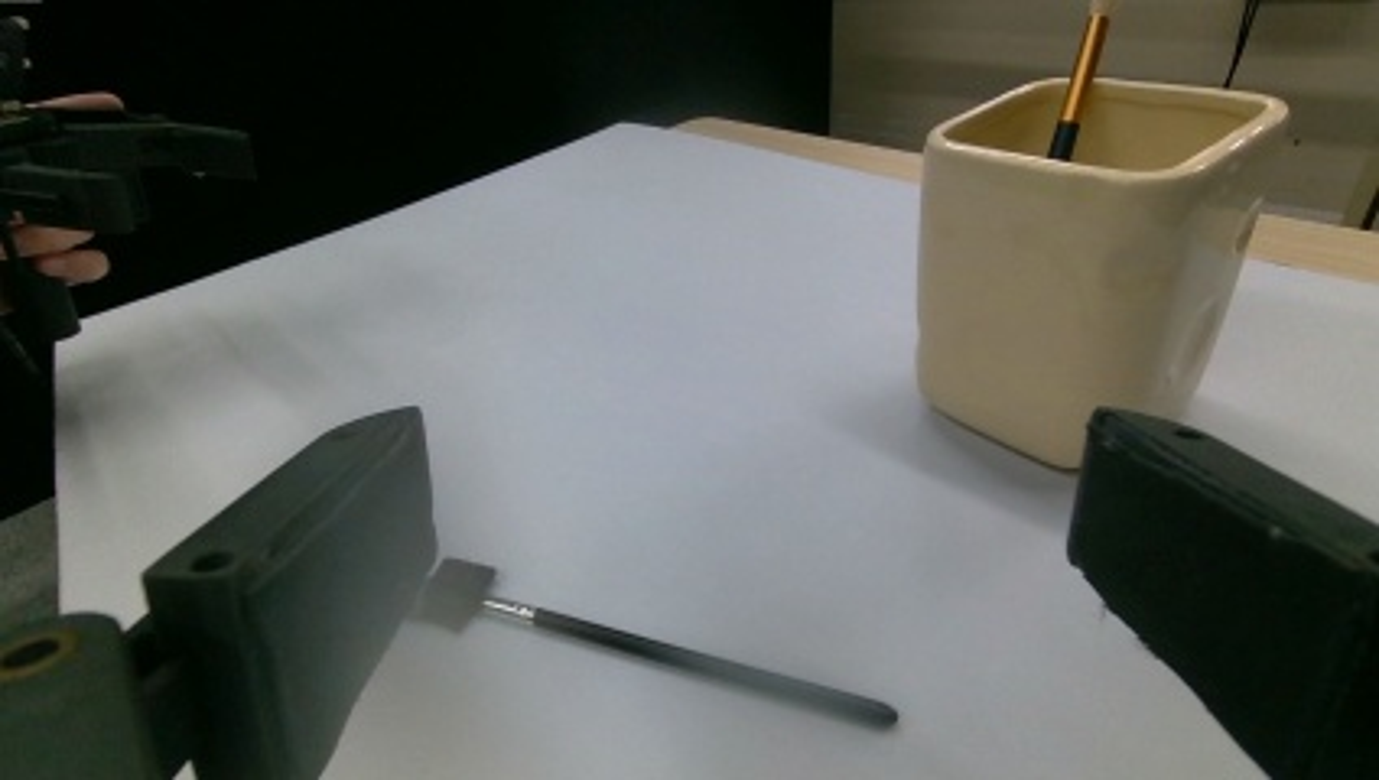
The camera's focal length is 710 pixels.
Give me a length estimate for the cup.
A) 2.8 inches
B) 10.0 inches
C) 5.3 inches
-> C) 5.3 inches
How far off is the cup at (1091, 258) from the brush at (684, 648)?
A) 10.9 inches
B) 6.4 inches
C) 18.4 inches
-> B) 6.4 inches
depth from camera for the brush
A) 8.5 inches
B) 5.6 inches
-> A) 8.5 inches
